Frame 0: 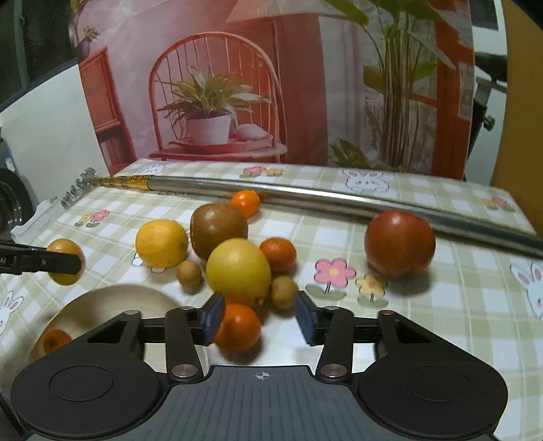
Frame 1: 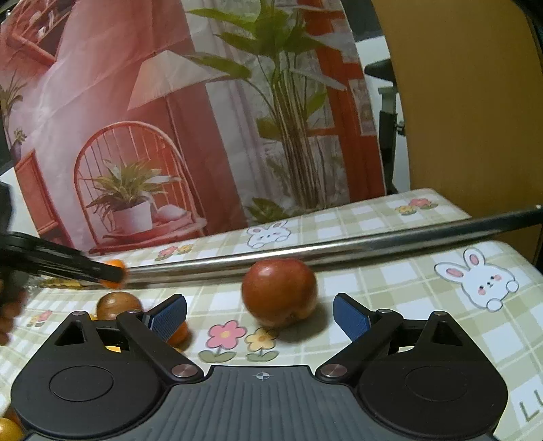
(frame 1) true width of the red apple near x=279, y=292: 2.7 inches
